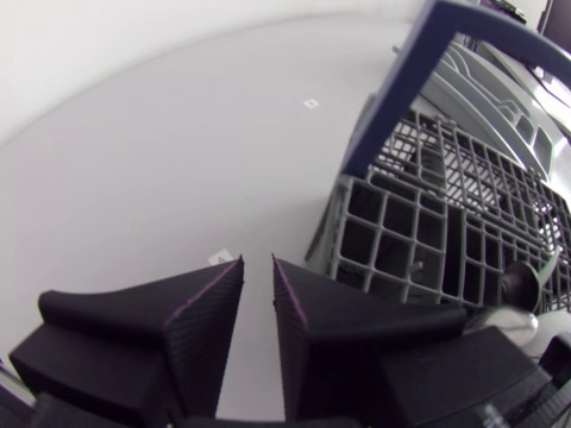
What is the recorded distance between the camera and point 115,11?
10.54 inches

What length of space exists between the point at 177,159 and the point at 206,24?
332mm

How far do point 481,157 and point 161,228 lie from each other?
0.875 feet

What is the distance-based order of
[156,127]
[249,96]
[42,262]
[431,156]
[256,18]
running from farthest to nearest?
[256,18]
[249,96]
[156,127]
[42,262]
[431,156]

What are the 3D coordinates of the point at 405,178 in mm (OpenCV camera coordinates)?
(64, -18, 134)

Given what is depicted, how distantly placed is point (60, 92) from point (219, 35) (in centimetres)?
32.0

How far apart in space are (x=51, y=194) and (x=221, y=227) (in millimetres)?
217

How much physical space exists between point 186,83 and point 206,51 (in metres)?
0.11

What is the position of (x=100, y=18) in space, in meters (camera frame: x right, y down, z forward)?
(-0.283, -0.298, 0.258)

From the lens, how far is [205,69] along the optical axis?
360 mm

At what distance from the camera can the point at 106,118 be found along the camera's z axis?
292 millimetres

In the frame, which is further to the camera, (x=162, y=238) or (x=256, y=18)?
(x=256, y=18)

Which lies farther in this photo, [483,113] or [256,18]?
[256,18]

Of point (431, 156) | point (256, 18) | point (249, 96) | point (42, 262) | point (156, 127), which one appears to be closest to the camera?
point (431, 156)

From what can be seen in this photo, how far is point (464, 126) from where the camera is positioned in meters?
0.34

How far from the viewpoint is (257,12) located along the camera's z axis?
0.45m

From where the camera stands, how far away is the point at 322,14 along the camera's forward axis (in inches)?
21.52

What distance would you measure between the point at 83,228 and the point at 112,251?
4.7 centimetres

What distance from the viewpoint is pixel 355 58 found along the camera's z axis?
423 mm

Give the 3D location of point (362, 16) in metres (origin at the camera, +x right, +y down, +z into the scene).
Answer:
(0.226, -0.547, 0.584)

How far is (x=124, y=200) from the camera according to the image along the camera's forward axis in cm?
23.6

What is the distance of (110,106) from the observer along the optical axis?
30.4 centimetres

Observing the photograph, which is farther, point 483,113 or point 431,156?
point 483,113
